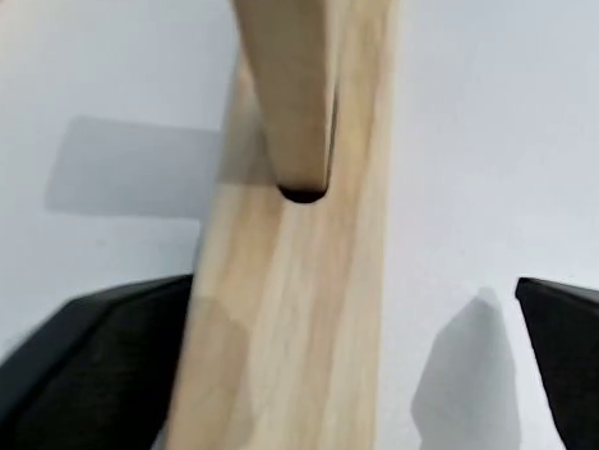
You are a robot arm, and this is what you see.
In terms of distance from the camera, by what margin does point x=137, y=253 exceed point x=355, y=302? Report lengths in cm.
3.3
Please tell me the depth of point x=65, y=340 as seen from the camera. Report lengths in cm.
6.1
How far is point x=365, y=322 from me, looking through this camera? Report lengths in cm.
7.2
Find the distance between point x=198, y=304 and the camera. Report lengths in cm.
7.6
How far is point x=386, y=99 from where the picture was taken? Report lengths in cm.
9.1
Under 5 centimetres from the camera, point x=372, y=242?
no
